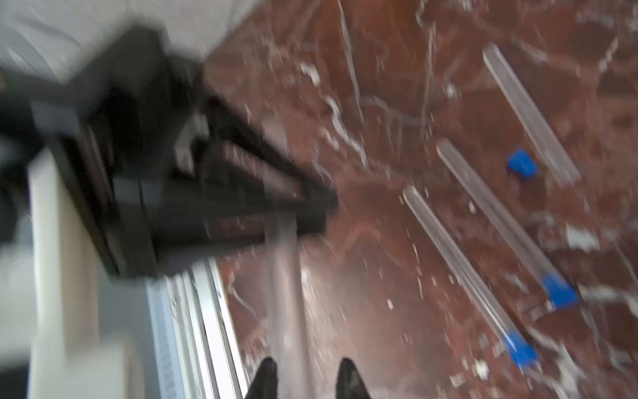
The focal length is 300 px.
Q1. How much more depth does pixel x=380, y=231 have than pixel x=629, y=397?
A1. ~103 millimeters

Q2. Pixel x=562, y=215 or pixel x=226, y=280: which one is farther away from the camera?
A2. pixel x=226, y=280

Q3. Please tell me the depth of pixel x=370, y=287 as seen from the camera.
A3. ~304 millimeters

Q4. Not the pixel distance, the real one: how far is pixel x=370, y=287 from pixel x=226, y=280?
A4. ~189 millimeters

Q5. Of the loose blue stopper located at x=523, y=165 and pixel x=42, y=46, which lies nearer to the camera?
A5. the loose blue stopper located at x=523, y=165

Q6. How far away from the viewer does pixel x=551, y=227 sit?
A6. ~258 millimeters

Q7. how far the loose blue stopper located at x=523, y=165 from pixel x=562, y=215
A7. ~47 millimeters

